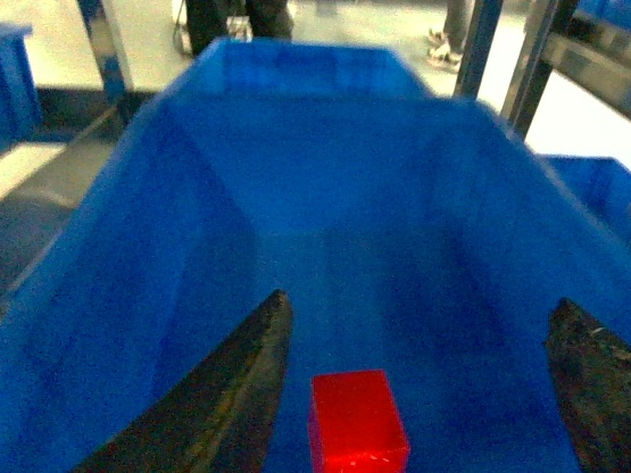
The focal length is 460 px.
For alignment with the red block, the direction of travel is left.
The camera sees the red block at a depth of 16.3 cm.
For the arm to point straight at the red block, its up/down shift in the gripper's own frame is 8.1 cm down.
